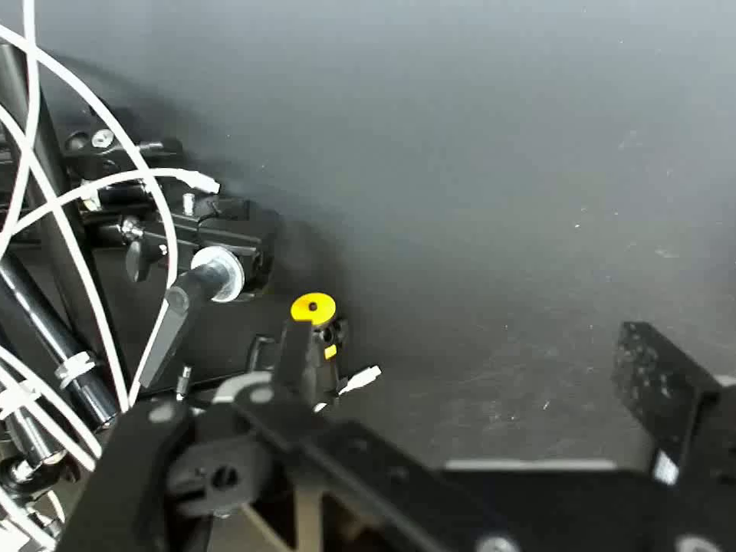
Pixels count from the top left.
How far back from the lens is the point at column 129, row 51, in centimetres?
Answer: 40.1 cm.
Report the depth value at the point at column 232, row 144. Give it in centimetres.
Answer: 42.0 cm.
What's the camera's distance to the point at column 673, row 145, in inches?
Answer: 15.4 in.
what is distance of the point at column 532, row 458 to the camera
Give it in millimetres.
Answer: 500 mm.
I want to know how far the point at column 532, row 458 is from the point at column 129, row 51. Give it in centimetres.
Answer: 46.2 cm.
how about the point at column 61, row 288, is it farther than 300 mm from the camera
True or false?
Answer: True.
